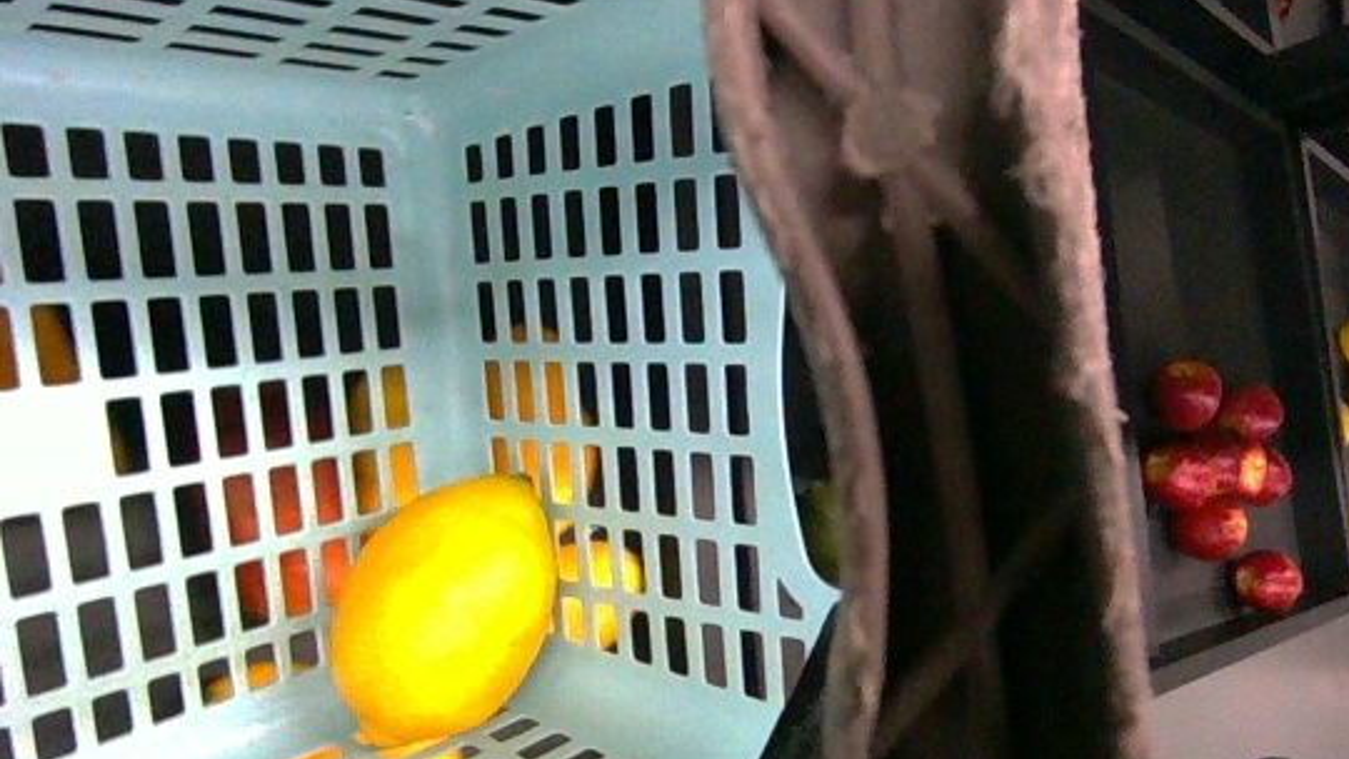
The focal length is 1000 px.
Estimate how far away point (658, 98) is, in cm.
27.8
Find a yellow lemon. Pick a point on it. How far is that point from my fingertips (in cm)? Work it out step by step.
Where the fingertips would meet: at (885, 630), depth ≈ 10.2 cm
Yellow lemon: at (445, 607), depth ≈ 30.2 cm
Forward = object depth - fingertip depth = 30.2 - 10.2 = 20.0 cm
Right of the fingertips ≈ -11.6 cm
Down from the fingertips ≈ 3.6 cm
Total distance = √(forward² + right² + down²) = √(20.0² + (-11.6)² + 3.6²) = 23.4 cm
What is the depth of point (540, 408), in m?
0.33
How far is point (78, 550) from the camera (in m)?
0.27
